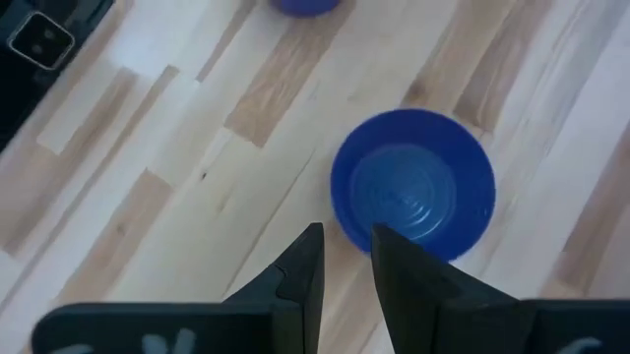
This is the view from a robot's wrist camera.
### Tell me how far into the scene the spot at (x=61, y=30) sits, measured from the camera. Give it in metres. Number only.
0.307

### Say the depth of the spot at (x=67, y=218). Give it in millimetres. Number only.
299

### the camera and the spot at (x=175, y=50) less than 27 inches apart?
Yep.

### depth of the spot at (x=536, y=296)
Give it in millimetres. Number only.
254

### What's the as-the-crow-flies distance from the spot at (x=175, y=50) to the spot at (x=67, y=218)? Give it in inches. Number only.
7.6

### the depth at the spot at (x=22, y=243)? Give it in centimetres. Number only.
29.8

